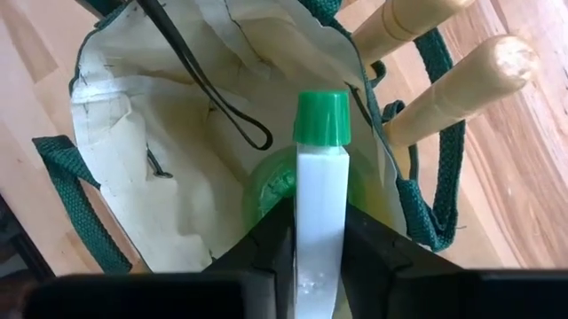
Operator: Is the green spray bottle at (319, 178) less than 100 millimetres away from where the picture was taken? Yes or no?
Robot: yes
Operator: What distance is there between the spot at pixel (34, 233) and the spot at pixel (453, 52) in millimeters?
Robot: 448
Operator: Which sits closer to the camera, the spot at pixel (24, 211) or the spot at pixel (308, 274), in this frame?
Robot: spot at pixel (308, 274)
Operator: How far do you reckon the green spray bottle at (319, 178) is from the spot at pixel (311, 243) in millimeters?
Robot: 20
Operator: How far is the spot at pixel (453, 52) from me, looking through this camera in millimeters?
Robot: 242
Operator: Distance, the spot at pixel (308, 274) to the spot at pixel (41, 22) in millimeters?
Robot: 346
